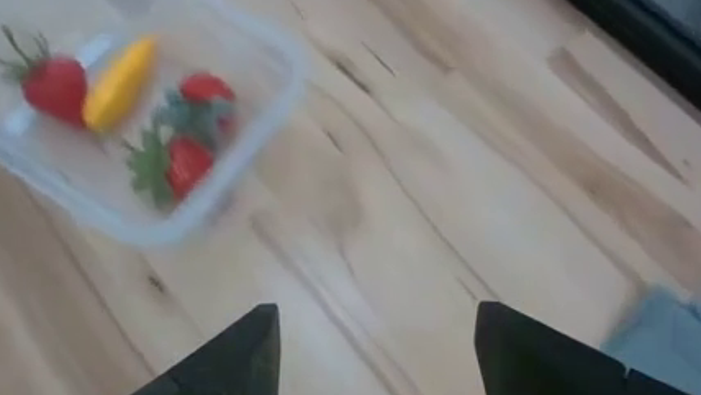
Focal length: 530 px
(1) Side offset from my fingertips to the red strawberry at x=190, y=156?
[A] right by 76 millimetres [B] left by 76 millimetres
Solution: B
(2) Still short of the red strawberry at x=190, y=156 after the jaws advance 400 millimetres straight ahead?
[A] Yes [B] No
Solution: B
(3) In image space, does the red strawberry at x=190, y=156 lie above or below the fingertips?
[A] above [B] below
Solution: A
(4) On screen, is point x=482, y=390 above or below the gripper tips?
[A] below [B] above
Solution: A
